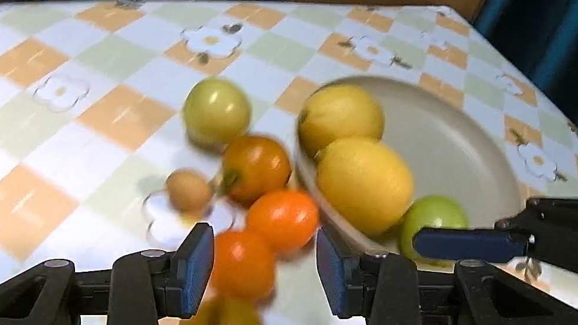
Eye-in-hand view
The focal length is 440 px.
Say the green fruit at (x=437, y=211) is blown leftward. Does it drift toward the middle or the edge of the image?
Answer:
the middle
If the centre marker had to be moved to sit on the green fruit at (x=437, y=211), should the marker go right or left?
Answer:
right
